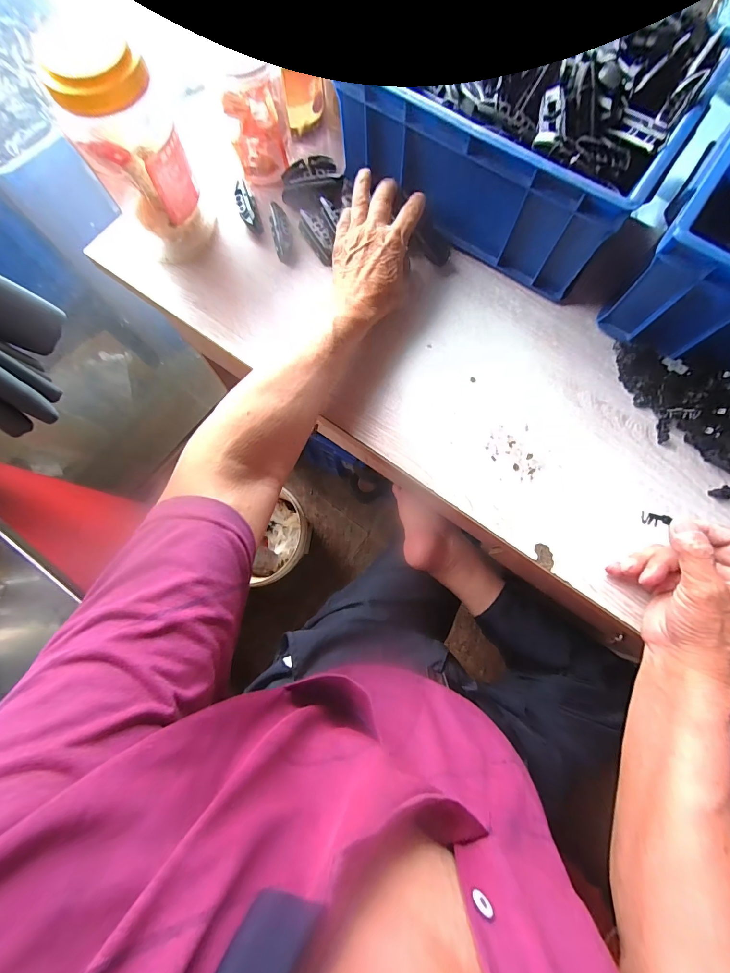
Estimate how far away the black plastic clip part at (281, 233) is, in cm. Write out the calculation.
Endpoints: (275, 201), (288, 265)
True size ≈ 8.0 cm
Apparent size = √((288 − 275)² + (265 − 201)²) = 65 px
Focal length ≈ 360 px
Depth = focal length × true size / apparent size = 360 × 8.0 / 65 = 44.3 cm
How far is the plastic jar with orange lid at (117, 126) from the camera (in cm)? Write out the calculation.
Endpoints: (63, 13), (173, 241)
True size ≈ 26.0 cm
Apparent size = √((173 − 63)² + (241 − 13)²) = 253 px
Depth = focal length × true size / apparent size = 360 × 26.0 / 253 = 37.0 cm
